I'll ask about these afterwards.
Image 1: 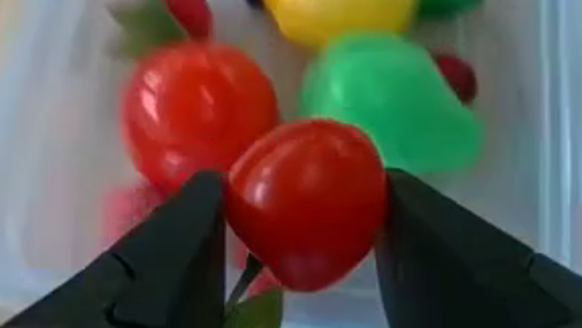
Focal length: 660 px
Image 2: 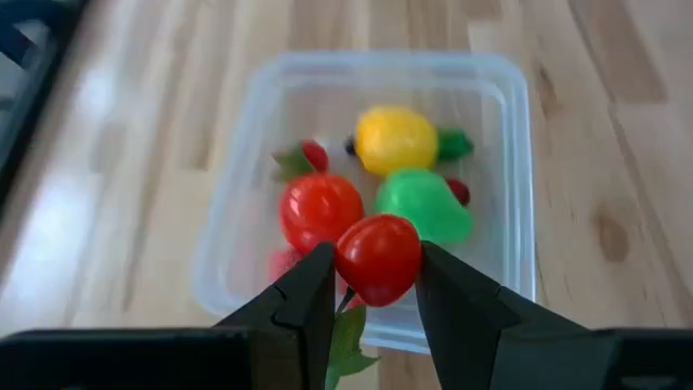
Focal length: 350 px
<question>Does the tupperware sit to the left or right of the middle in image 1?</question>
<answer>Right.</answer>
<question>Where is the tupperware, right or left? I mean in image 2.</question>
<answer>Right.</answer>
